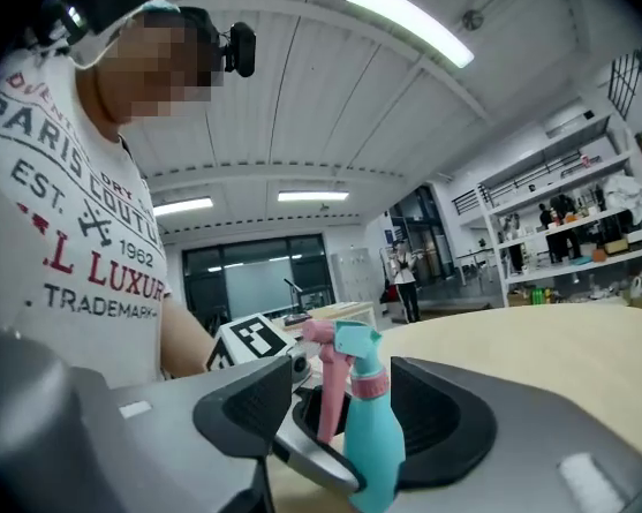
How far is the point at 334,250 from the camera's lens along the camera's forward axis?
448.8 centimetres

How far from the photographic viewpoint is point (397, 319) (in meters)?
3.225

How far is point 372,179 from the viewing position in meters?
2.889

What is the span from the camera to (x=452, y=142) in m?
2.116

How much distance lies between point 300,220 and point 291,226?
0.273 meters

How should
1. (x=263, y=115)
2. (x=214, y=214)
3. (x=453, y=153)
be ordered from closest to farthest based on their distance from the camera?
(x=263, y=115) → (x=453, y=153) → (x=214, y=214)

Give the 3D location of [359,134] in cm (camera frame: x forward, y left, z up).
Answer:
(206.2, -47.3, 164.2)

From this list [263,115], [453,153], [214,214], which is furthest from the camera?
[214,214]

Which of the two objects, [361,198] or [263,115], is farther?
[361,198]

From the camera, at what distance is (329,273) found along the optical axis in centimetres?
454.5

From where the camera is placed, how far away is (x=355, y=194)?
362.9 cm

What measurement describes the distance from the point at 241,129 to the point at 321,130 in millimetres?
932

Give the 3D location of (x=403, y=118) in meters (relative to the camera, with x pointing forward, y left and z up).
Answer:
(1.803, -1.018, 1.814)

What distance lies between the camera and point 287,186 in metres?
2.972

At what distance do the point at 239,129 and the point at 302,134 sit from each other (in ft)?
2.438

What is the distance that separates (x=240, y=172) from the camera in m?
2.207

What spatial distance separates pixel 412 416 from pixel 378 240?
203.04 inches

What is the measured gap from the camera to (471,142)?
1.851m

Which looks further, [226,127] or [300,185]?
[300,185]

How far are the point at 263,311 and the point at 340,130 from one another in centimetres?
383.8

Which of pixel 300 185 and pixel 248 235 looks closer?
pixel 300 185

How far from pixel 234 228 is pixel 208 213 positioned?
0.787 metres

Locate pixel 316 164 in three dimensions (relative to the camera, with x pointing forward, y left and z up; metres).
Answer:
(2.555, 0.088, 1.420)
